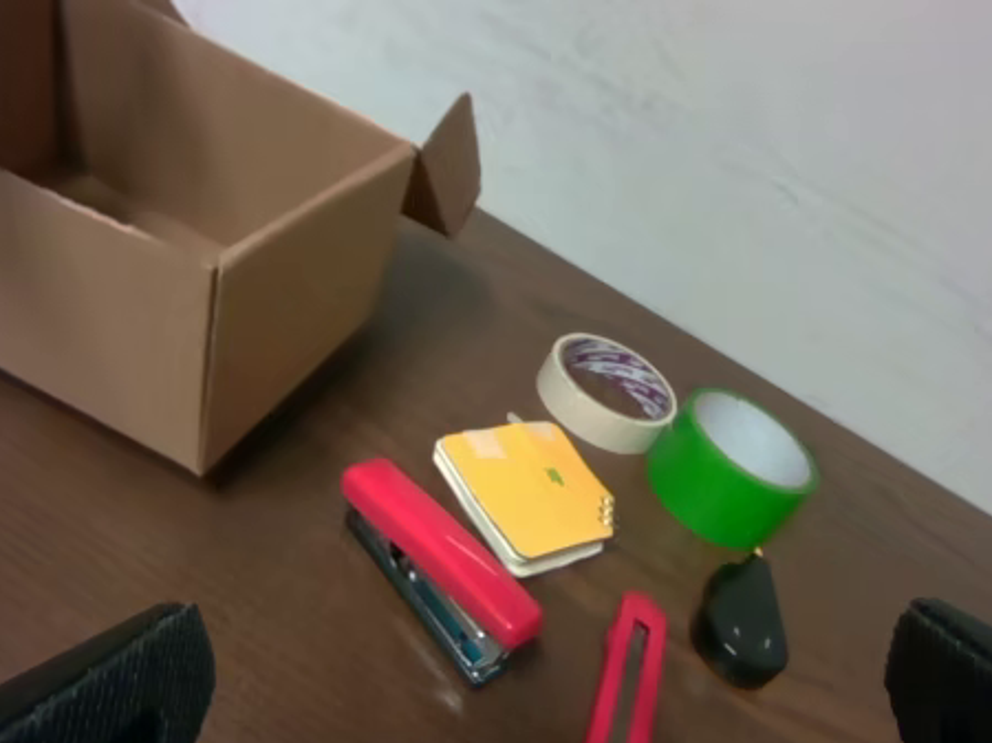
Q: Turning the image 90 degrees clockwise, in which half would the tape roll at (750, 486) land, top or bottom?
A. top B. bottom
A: B.
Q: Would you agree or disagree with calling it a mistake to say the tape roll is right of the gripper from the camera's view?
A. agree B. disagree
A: B.
